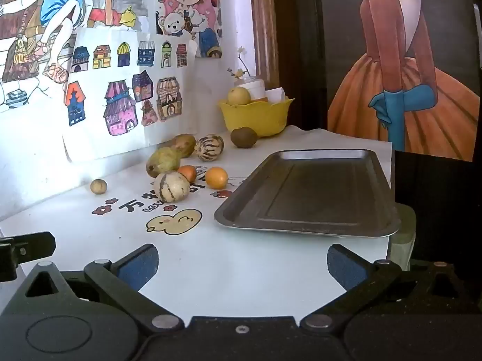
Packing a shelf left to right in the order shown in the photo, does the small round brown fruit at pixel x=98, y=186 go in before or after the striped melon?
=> before
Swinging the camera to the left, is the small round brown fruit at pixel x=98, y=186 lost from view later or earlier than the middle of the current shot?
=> later
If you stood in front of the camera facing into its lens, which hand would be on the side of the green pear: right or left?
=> right
